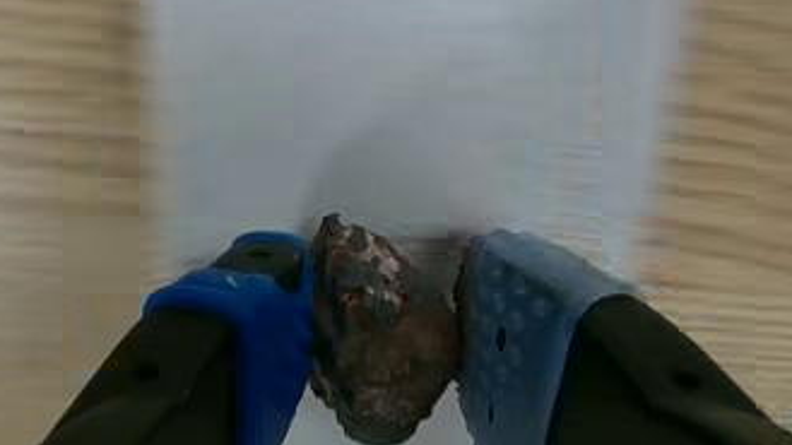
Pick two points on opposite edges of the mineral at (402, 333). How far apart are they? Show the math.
Actual size ≈ 2.1 cm
Edges: (313, 327), (459, 338)
Apparent size = √((459 − 313)² + (338 − 327)²) = 146 px
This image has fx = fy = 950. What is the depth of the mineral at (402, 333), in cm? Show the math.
Depth = focal length × actual size ÷ apparent size = 950 × 2.1 ÷ 146 = 13.7 cm
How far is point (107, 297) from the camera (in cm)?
14.0
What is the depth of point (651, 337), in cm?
10.5
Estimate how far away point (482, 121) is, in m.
0.117
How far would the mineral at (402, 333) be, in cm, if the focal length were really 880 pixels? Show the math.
Depth = focal length × actual size ÷ apparent size = 880 × 2.1 ÷ 146 = 12.7 cm
